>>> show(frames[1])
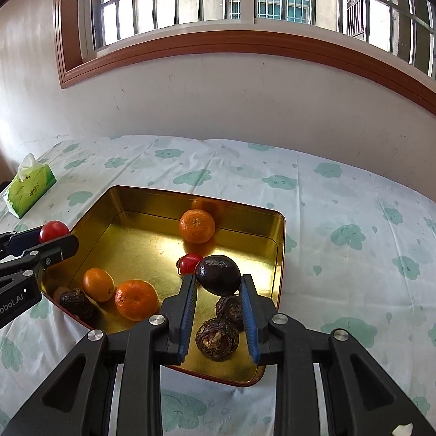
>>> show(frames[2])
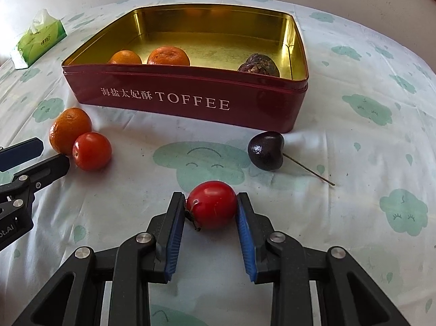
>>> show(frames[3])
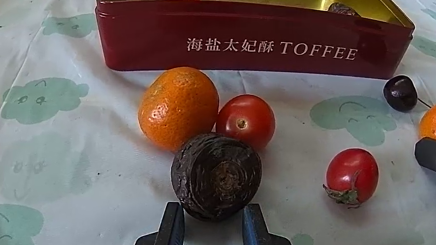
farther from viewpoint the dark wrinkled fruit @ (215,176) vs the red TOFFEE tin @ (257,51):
the red TOFFEE tin
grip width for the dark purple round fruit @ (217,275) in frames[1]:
2.8cm
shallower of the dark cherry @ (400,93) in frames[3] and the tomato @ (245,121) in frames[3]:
the tomato
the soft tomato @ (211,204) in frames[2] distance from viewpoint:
10.6cm
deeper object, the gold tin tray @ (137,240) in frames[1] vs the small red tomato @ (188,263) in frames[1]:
the gold tin tray
